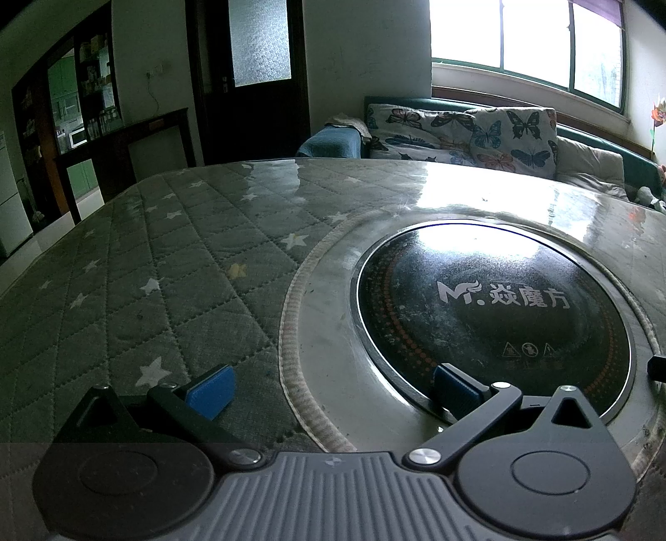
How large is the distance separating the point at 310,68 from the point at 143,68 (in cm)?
140.0

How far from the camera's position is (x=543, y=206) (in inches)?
13.16

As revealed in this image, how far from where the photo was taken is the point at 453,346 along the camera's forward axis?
0.564 ft

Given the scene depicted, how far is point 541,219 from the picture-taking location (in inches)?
12.01

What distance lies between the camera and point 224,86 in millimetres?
1933

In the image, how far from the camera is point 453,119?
143.5 cm

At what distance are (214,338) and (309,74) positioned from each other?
79.50 inches

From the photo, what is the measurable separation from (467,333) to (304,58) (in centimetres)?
206.0

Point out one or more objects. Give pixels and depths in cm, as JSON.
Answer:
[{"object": "table", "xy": [166, 266], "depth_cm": 25.1}, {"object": "black hob", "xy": [491, 308], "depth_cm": 19.5}, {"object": "sofa", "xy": [465, 133], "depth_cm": 144.1}]

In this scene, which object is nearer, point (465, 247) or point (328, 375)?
point (328, 375)

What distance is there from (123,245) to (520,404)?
1.245 feet

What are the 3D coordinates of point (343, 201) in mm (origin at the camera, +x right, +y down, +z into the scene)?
(9, -102, 339)

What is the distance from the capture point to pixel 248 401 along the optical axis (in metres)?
0.147

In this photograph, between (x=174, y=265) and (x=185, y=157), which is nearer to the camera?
(x=174, y=265)

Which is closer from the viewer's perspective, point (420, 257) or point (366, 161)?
point (420, 257)

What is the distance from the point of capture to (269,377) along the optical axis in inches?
6.28

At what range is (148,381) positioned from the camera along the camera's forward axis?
15.4cm

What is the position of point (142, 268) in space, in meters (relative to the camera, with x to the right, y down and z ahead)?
(-0.181, -0.022, 0.251)
